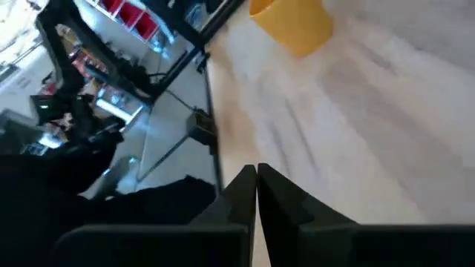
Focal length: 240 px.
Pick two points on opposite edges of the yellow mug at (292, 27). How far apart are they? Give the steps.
True span ≈ 10.5 cm
Opposite edges: (261, 27), (332, 27)
Apparent span = 332 - 261 = 71 px
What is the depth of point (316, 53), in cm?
35.2
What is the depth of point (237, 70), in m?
0.517
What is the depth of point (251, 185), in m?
0.080
